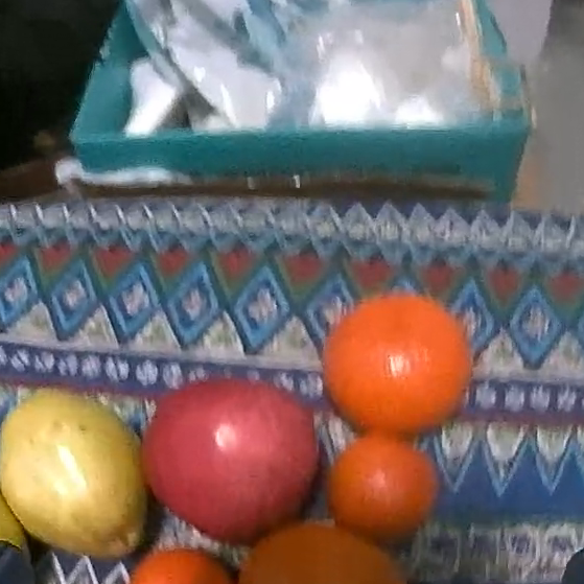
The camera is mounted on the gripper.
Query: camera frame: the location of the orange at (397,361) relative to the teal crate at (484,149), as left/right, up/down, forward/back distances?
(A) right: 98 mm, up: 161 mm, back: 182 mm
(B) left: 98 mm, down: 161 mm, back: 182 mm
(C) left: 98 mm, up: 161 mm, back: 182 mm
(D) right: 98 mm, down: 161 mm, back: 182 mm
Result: (B)
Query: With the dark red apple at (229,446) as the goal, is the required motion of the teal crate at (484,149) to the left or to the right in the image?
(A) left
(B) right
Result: (A)
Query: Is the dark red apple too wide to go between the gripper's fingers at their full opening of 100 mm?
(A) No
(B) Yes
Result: (A)
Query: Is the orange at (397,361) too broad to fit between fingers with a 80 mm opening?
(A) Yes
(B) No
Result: (B)
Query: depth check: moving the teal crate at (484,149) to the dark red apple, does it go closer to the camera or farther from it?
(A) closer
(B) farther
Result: (A)
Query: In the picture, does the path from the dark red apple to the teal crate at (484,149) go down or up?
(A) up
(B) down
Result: (A)
